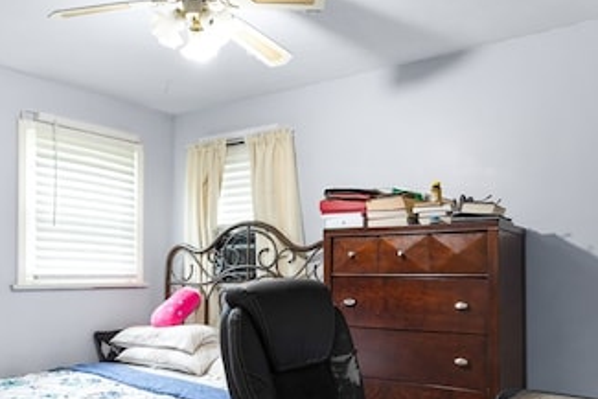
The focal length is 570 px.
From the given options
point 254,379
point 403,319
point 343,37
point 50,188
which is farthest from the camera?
point 50,188

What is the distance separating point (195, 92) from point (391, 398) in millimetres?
2551

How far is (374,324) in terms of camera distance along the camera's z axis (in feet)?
9.15

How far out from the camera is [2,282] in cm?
353

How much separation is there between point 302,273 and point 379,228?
1.00m

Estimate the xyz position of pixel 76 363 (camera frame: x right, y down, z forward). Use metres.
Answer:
(-1.55, 1.15, 3.86)

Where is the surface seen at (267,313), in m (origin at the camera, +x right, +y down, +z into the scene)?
(-0.09, 0.34, 1.62)

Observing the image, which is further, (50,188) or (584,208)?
(50,188)

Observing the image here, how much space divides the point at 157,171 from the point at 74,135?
0.73m

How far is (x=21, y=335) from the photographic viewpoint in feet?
11.7

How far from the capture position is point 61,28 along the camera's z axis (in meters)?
3.11

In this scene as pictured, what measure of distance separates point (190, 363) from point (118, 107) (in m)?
2.02

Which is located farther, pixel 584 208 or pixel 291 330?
pixel 584 208

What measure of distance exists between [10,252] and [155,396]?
4.80ft

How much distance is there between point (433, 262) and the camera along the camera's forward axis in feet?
8.73

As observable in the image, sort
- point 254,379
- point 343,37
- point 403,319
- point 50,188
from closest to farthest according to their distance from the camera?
point 254,379 < point 403,319 < point 343,37 < point 50,188

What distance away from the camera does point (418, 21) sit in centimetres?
299

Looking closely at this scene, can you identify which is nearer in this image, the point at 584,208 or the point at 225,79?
the point at 584,208

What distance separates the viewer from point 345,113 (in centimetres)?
377

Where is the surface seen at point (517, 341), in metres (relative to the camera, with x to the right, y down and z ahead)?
(1.11, 0.72, 2.79)

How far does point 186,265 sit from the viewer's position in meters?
4.42

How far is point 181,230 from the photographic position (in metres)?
4.54

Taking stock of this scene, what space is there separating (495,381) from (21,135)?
319 cm
